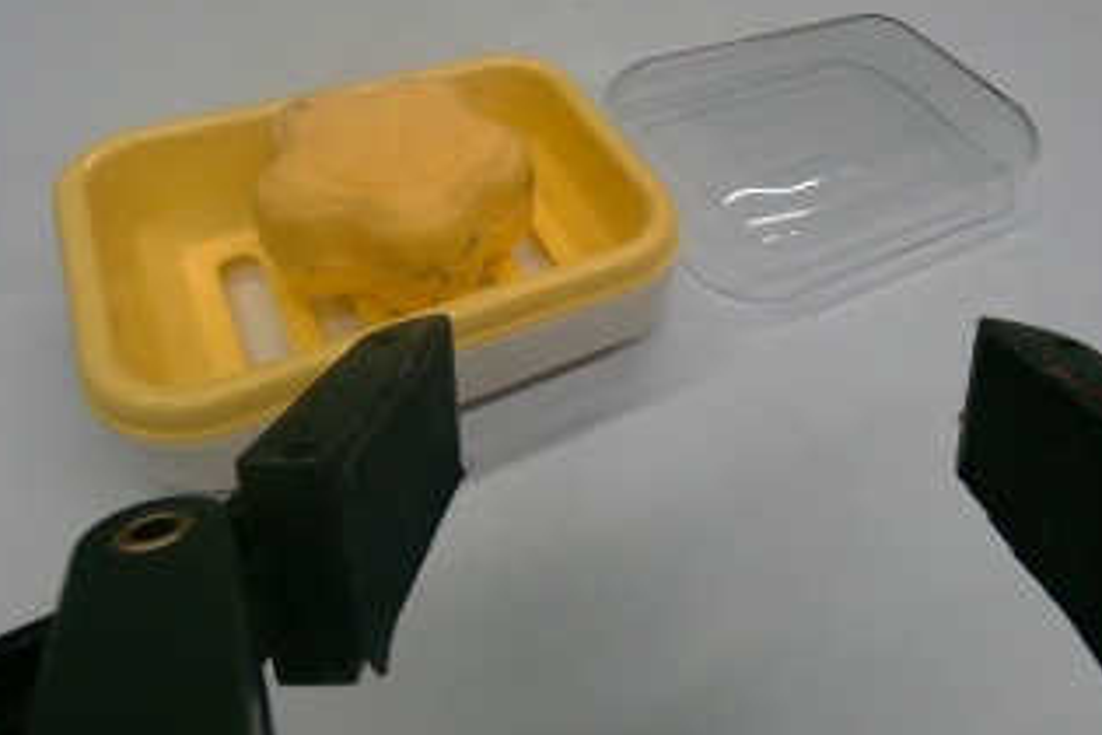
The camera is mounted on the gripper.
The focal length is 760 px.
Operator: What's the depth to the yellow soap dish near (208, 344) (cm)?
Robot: about 17.8cm
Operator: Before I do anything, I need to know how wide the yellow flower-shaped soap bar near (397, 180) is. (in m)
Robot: about 0.062m
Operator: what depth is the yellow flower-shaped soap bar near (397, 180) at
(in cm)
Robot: about 16.7cm
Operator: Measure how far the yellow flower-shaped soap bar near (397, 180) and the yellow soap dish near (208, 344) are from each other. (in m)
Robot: about 0.061m
